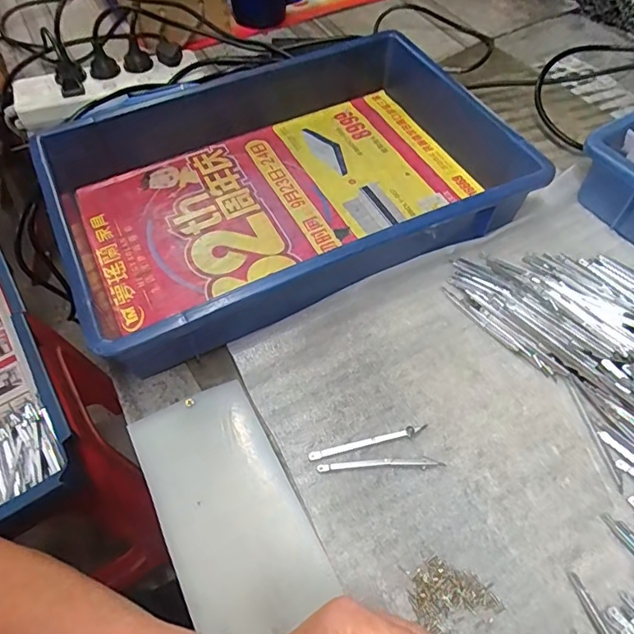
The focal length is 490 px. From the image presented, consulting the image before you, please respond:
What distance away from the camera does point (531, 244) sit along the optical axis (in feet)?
1.61

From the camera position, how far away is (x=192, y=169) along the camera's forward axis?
54.9 cm

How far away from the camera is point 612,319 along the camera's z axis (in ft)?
1.34

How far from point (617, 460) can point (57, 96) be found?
0.66m

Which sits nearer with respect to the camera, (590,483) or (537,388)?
(590,483)

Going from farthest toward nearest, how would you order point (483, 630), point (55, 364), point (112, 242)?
1. point (55, 364)
2. point (112, 242)
3. point (483, 630)

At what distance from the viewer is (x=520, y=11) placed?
2.295 ft

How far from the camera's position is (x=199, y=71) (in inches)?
23.56

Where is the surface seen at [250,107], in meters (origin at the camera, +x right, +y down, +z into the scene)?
(-0.075, -0.235, 0.554)

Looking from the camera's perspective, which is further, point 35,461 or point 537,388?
point 35,461

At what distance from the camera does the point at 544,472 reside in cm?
37.3

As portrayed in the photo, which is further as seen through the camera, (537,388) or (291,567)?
(537,388)

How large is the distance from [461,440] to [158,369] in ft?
0.83

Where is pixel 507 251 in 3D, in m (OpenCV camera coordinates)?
(0.187, -0.064, 0.484)

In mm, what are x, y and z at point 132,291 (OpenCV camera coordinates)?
(-172, -24, 460)

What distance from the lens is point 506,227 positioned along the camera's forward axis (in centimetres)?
49.4

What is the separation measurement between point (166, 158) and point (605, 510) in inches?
20.74

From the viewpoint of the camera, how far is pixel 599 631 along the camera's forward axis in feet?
1.02

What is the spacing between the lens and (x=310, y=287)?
415 mm

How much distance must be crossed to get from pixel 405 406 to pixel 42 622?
0.27 m

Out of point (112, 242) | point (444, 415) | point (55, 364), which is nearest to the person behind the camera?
point (444, 415)

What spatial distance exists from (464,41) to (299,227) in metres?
0.41

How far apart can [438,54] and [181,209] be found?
420 mm
